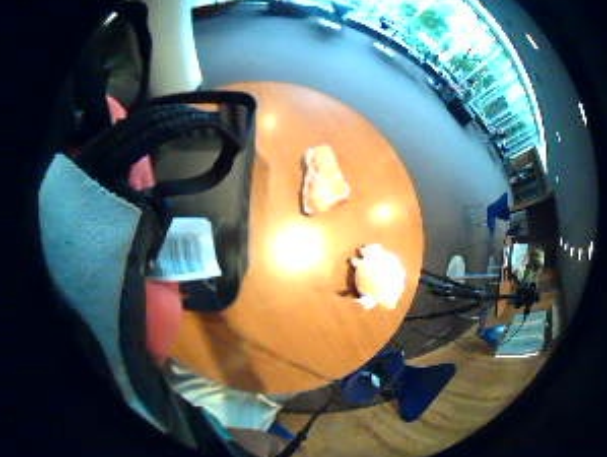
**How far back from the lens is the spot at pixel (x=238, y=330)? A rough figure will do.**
Around 28 cm.

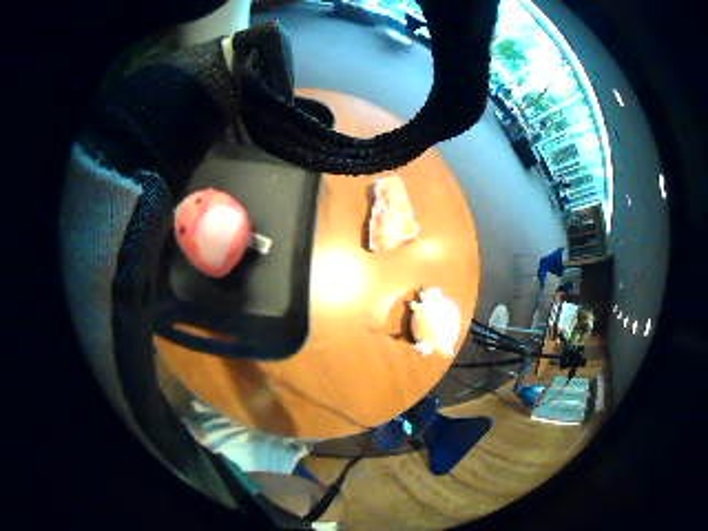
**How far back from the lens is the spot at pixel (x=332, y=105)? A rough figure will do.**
Around 34 cm.

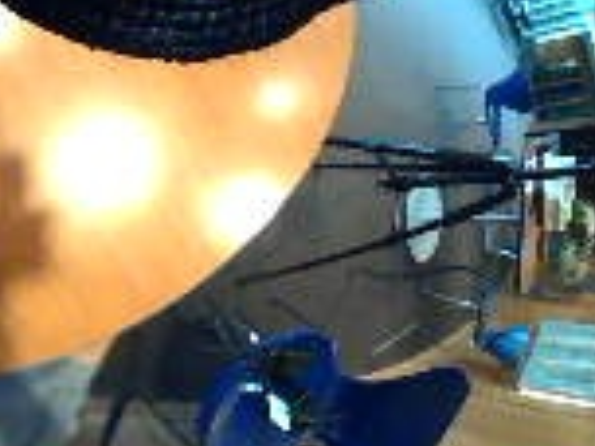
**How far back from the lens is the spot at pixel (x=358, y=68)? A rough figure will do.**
Around 148 cm.

